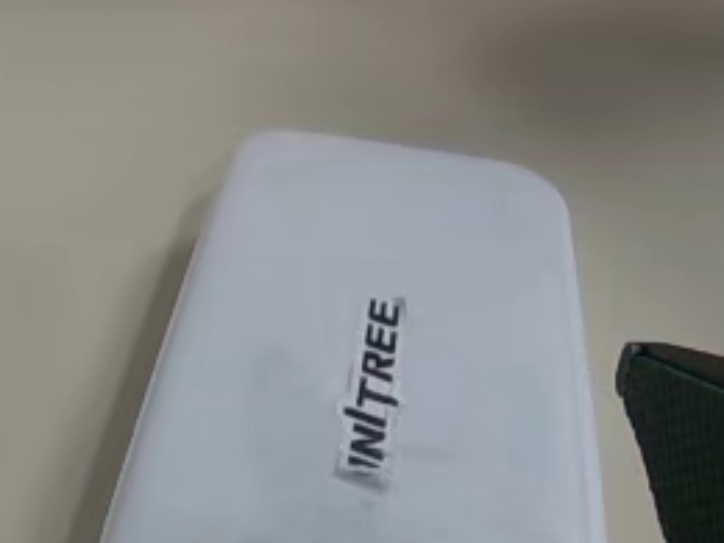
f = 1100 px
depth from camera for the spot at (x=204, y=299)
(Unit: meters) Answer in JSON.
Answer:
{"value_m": 0.197}
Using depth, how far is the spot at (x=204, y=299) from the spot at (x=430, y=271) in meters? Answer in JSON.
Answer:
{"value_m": 0.043}
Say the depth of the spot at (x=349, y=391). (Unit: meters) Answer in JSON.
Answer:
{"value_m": 0.184}
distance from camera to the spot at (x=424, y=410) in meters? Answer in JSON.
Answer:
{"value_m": 0.182}
